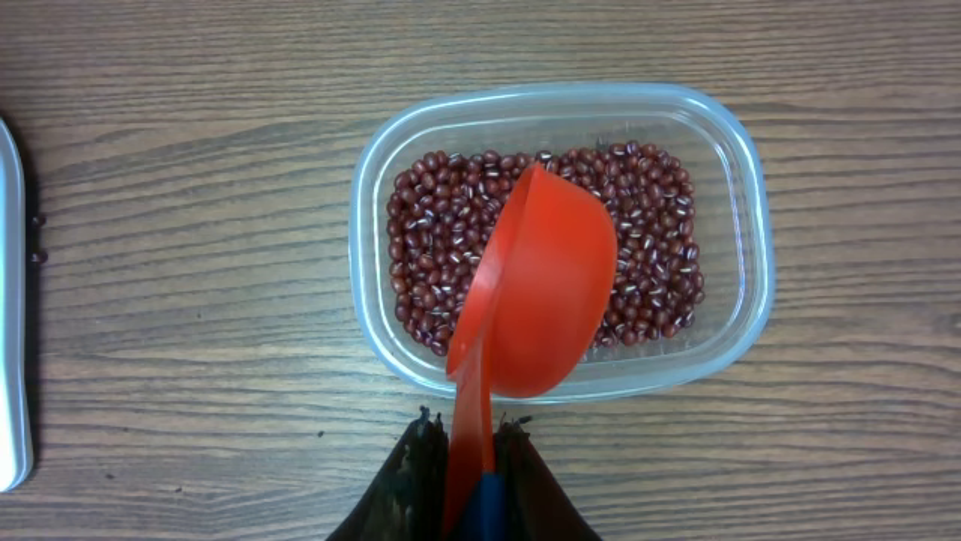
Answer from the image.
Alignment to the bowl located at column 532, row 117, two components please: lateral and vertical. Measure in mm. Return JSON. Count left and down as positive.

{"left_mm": -21, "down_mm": -45}

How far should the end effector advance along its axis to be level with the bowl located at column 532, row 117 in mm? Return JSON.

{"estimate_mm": 129}

